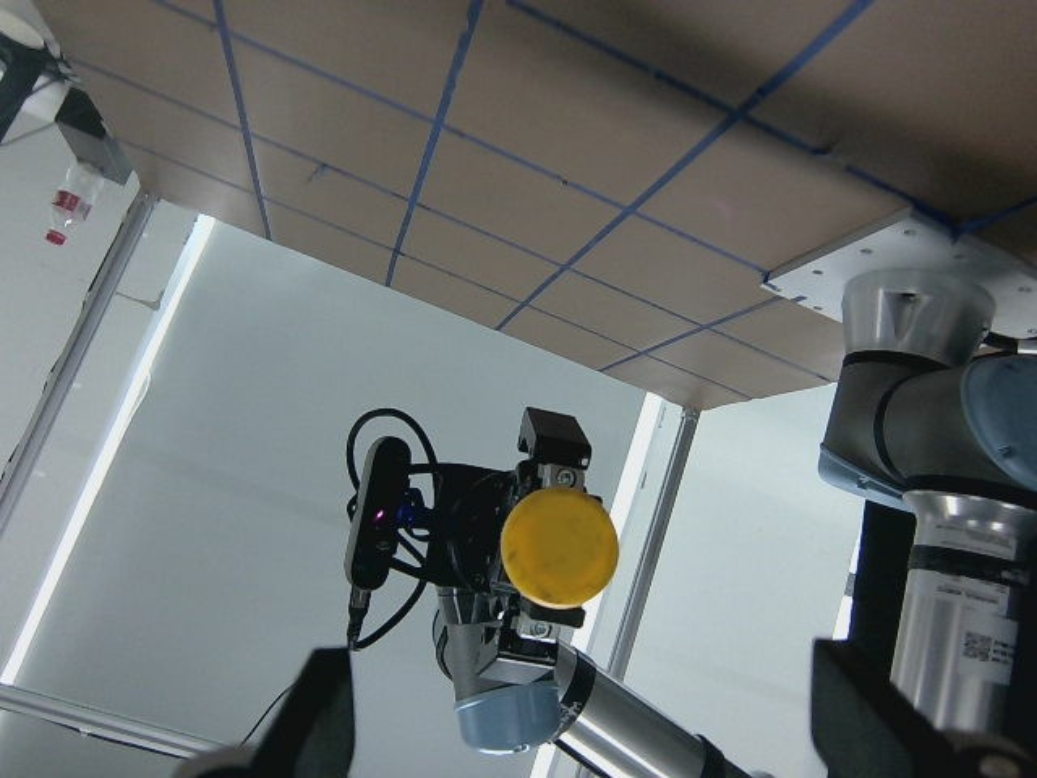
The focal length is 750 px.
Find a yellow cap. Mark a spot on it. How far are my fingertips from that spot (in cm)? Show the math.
Where the fingertips would meet: at (577, 660), depth ~ 16.0 cm
Yellow cap: at (559, 543), depth ~ 28.6 cm
Ahead = object depth - fingertip depth = 28.6 - 16.0 = 12.6 cm
Right of the fingertips ~ 0.3 cm
Down from the fingertips ~ 0.1 cm
Straight-line distance = sqrt(ahead**2 + right**2 + down**2) = sqrt(12.6**2 + 0.3**2 + 0.1**2) = 12.6 cm
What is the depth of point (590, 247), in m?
1.021
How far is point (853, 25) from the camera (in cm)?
52.2
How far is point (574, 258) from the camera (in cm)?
107.3
